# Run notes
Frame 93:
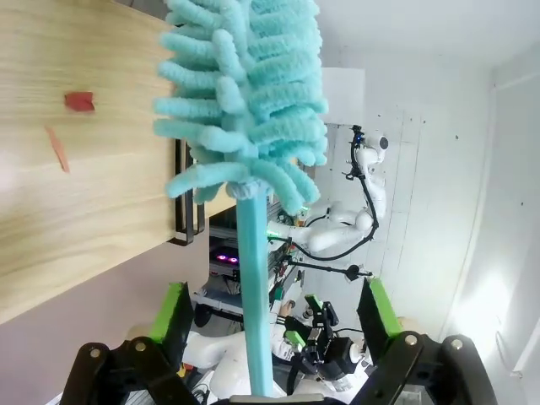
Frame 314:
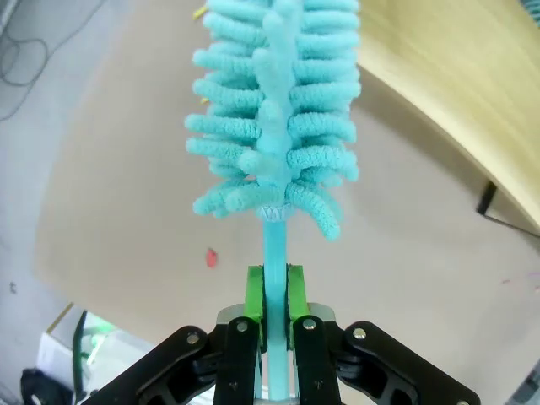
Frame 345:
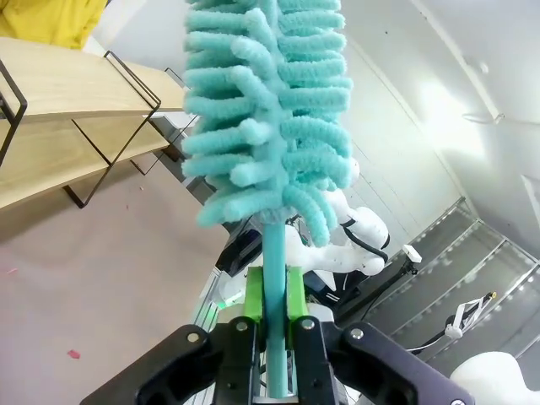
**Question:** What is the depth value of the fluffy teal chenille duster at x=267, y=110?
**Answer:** 0.3 feet

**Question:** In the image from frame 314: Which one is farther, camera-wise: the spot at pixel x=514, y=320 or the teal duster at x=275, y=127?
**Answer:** the spot at pixel x=514, y=320

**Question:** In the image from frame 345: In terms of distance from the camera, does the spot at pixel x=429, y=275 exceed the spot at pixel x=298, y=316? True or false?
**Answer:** true

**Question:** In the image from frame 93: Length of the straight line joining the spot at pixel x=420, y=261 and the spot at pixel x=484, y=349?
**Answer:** 4.6 feet

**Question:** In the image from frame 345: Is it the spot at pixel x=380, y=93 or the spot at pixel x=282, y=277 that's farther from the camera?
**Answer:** the spot at pixel x=380, y=93

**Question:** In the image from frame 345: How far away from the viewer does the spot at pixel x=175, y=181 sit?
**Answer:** 4.2 feet

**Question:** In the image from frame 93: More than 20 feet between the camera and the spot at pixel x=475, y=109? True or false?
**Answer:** false

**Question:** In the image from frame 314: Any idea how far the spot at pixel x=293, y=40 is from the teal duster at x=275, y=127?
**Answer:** 0.1 feet

